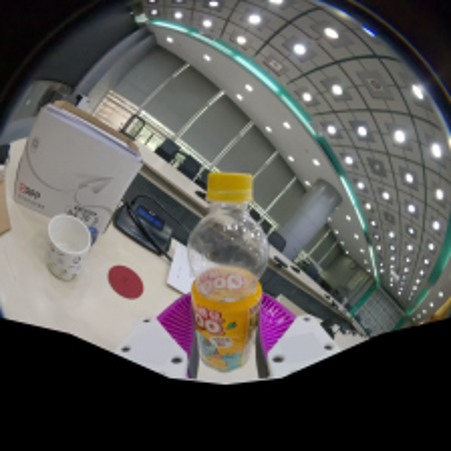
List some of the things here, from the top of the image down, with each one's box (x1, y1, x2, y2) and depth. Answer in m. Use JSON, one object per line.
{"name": "black chair", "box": [155, 139, 179, 163], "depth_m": 4.038}
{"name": "black chair", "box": [177, 155, 201, 179], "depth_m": 4.387}
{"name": "black electronic device", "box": [115, 203, 173, 254], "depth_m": 0.533}
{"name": "black chair", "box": [260, 219, 272, 234], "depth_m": 6.642}
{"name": "black chair", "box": [268, 232, 286, 252], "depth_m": 3.690}
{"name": "white paper sheet", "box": [167, 244, 193, 294], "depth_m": 0.492}
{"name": "black chair", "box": [302, 262, 320, 282], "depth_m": 3.884}
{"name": "red round coaster", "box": [109, 266, 143, 300], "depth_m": 0.328}

